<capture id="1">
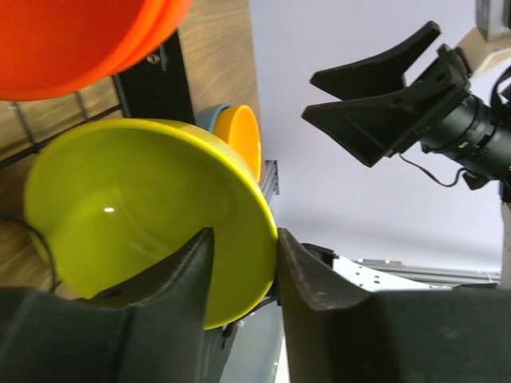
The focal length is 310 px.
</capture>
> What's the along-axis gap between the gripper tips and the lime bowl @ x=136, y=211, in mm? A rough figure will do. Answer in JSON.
{"estimate_mm": 20}
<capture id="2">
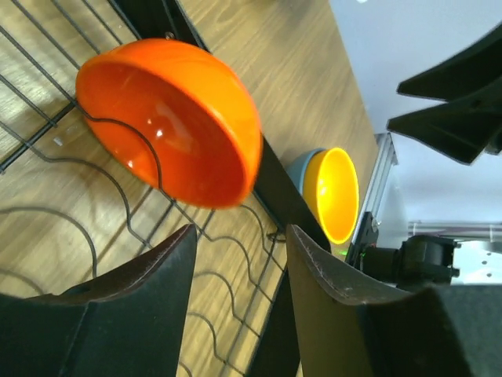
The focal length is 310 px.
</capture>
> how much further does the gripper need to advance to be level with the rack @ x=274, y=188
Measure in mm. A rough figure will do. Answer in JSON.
{"estimate_mm": 103}
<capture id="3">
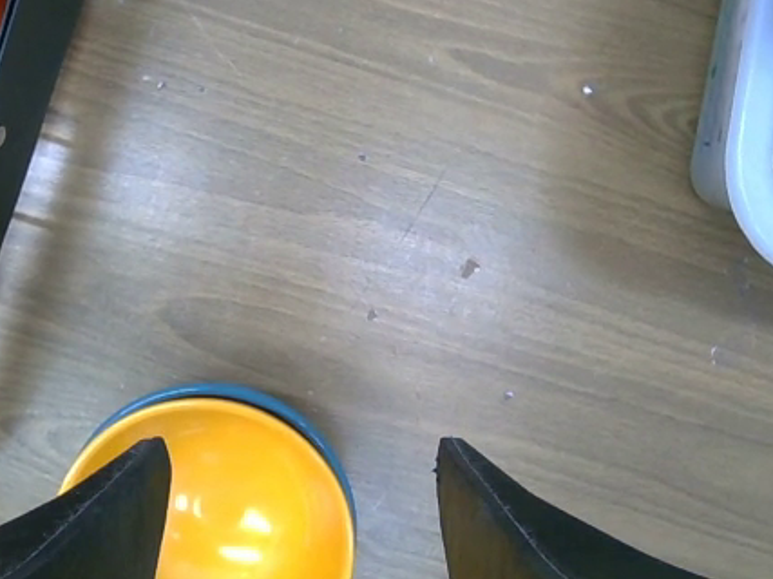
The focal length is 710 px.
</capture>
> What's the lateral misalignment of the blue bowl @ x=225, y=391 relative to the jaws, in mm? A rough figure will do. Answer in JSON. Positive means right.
{"right_mm": -33}
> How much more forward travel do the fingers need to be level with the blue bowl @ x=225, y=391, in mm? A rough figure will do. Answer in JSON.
{"estimate_mm": 88}
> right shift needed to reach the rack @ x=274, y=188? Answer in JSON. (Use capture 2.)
{"estimate": true}
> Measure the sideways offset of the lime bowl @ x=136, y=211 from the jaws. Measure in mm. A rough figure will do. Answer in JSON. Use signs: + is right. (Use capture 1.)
{"right_mm": -59}
